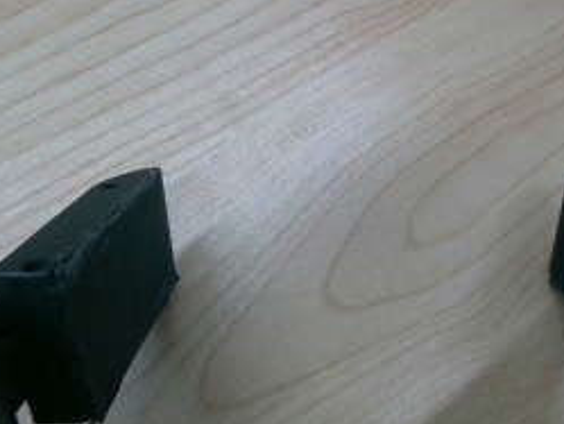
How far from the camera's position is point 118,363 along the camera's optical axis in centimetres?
7.9

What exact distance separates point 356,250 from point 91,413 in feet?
0.19

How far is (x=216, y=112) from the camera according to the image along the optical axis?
0.12 metres

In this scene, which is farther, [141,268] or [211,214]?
[211,214]

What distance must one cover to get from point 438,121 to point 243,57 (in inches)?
2.06

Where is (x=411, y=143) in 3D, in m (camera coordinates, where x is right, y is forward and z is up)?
(0.031, 0.116, 0.016)

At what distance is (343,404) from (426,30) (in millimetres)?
97

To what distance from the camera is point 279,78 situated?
0.412 feet

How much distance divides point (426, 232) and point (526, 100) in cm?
4.6

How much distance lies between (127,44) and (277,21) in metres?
0.04

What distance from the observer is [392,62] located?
12.6cm

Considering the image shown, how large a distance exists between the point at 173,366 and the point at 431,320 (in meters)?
0.05

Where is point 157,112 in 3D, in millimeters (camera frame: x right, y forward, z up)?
(-30, 123, 24)

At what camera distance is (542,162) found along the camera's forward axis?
0.11 metres

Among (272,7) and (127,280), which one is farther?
(272,7)

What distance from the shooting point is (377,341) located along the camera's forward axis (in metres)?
0.10

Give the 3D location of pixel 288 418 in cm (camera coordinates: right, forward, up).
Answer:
(0.2, 9.4, -4.0)

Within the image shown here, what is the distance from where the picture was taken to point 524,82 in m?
0.12

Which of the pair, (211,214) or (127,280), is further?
(211,214)

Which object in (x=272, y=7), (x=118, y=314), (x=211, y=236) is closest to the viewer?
(x=118, y=314)

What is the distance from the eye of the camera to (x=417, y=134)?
0.384 ft

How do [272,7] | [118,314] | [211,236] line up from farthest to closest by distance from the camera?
1. [272,7]
2. [211,236]
3. [118,314]

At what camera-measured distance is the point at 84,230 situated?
0.07 meters
